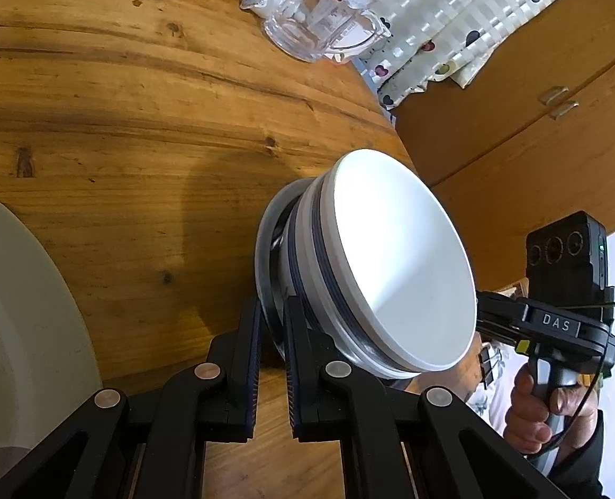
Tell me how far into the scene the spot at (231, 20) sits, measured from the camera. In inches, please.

~11.1 in.

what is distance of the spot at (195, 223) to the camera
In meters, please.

~0.169 m.

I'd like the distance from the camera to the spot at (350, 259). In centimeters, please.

~11.6 cm.

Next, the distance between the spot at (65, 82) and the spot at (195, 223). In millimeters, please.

~124 mm.

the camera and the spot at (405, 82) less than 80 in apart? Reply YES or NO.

YES.

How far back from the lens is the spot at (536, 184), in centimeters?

~78.3 cm.

